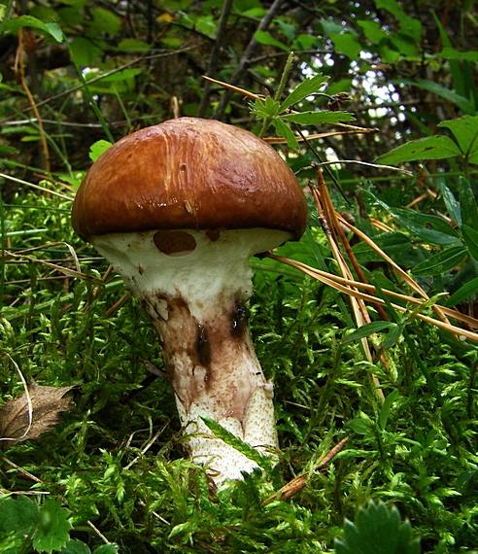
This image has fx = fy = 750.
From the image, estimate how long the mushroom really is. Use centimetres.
9.4 cm
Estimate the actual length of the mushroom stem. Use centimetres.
6.7 cm
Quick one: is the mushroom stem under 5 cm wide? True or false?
true
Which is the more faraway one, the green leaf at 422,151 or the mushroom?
the green leaf
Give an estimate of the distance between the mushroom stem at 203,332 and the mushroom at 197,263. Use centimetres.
1.9 cm
